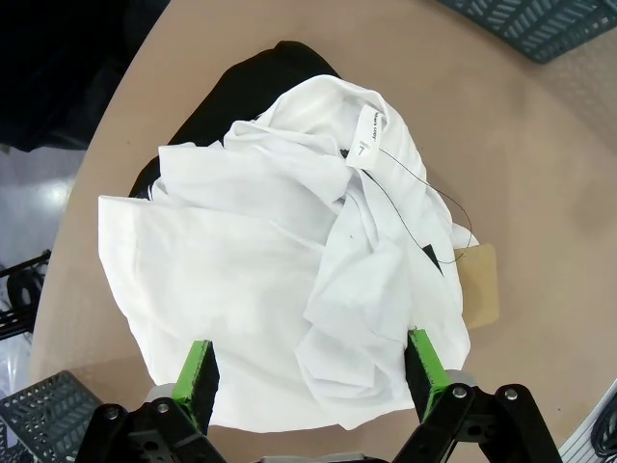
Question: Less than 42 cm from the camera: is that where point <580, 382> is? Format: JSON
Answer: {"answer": true}

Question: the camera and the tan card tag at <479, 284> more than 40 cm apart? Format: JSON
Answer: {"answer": false}

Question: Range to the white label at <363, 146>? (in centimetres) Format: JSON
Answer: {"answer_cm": 17.1}

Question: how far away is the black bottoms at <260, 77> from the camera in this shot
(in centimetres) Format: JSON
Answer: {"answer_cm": 23.1}

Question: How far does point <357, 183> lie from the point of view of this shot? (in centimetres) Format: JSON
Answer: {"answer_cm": 17.2}

